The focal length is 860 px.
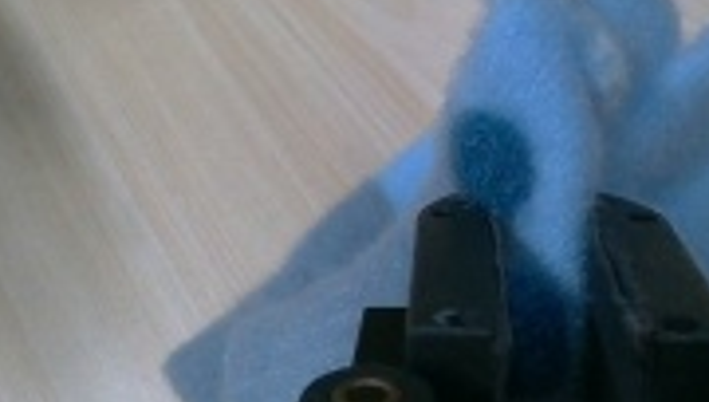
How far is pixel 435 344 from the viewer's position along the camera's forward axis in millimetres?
74

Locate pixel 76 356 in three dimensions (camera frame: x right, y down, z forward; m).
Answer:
(-0.069, 0.039, 0.224)

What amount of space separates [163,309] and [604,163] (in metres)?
0.14

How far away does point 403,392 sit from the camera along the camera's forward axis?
7.0 cm

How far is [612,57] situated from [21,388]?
0.17m

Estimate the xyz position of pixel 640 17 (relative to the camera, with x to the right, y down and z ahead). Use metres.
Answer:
(0.046, -0.030, 0.134)

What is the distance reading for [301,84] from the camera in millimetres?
237

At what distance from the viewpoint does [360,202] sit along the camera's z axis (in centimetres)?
21.9

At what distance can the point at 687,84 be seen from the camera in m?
0.13

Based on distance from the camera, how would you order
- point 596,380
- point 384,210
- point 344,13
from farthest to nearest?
point 344,13 → point 384,210 → point 596,380

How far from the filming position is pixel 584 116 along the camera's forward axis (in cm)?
11.3

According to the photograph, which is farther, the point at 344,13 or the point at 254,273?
the point at 344,13

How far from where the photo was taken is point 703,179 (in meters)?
0.13

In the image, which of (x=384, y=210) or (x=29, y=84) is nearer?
(x=384, y=210)

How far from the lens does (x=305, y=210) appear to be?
223mm

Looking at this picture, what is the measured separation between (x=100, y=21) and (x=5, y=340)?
9.5 centimetres

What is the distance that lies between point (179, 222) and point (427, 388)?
16.8cm

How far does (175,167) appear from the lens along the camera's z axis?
0.24 m

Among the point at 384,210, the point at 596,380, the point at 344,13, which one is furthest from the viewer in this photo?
the point at 344,13

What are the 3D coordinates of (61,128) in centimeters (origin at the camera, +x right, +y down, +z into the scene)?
(-8.1, -2.0, 25.0)

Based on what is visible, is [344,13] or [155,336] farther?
[344,13]

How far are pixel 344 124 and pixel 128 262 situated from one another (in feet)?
0.22

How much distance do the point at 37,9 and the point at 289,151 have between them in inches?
3.79
